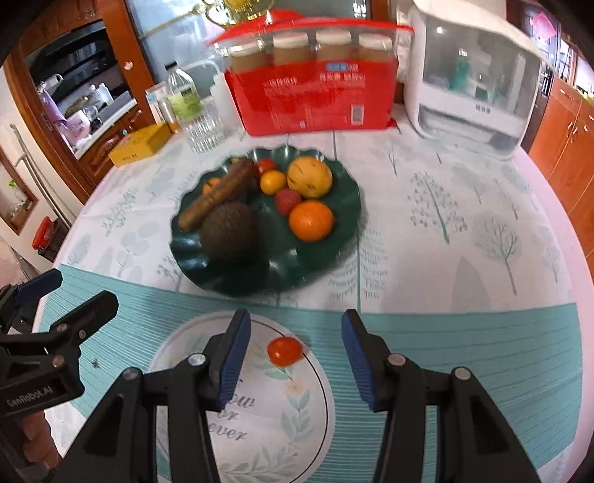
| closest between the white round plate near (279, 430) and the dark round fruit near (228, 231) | the white round plate |
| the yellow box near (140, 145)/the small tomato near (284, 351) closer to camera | the small tomato |
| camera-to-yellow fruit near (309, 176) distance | 262 millimetres |
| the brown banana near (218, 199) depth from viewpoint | 250 millimetres |
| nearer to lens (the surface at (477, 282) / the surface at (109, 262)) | the surface at (477, 282) |
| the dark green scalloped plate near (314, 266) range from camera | 225 millimetres |
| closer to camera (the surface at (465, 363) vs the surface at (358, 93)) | the surface at (465, 363) |
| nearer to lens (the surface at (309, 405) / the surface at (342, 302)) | the surface at (309, 405) |
